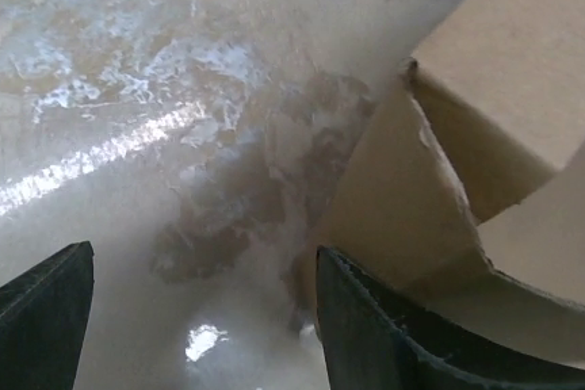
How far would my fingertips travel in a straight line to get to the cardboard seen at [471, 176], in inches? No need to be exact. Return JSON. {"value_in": 3}
